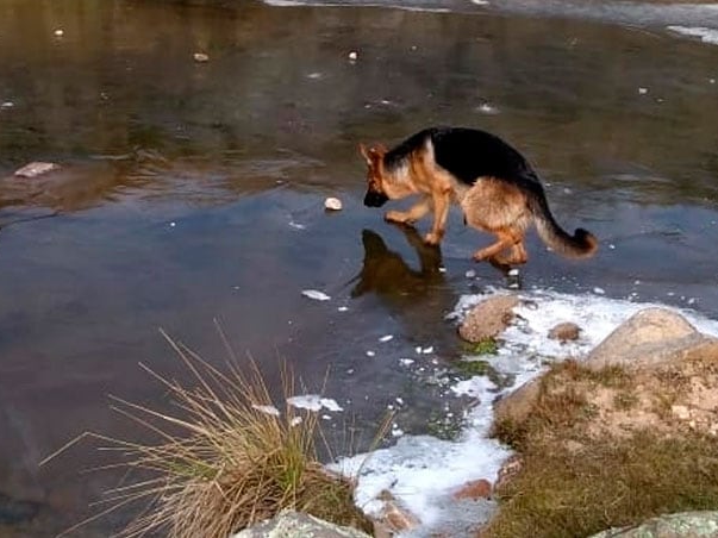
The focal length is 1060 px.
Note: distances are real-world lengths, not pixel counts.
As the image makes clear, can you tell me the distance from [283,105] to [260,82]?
103cm

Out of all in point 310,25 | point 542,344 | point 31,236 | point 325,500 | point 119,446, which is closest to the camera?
point 325,500

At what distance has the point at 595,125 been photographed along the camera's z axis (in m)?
10.3

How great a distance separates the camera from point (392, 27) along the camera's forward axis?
14963 millimetres

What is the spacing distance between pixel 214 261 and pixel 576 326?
238 centimetres

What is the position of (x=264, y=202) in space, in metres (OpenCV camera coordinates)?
(-0.70, -0.49, 7.89)

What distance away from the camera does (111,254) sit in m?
6.83

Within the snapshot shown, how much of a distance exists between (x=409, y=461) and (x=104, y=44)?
9.71 m

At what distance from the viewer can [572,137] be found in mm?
9861

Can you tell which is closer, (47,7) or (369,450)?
(369,450)

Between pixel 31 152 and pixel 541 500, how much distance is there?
19.8 feet

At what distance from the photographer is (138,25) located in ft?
47.1

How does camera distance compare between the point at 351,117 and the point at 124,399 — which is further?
the point at 351,117

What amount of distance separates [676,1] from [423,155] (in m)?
12.0

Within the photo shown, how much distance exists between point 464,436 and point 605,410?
65cm

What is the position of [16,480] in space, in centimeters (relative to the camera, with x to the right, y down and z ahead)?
(-145, 89, 451)

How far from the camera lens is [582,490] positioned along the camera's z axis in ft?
13.0

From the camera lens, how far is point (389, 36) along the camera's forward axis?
14.4m

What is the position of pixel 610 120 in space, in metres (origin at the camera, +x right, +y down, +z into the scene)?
(2.48, -1.46, 10.45)

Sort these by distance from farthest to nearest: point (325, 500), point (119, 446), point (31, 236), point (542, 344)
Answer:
1. point (31, 236)
2. point (542, 344)
3. point (119, 446)
4. point (325, 500)

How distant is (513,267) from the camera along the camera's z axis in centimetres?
707

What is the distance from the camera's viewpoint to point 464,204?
717cm

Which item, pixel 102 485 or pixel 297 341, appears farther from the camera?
pixel 297 341
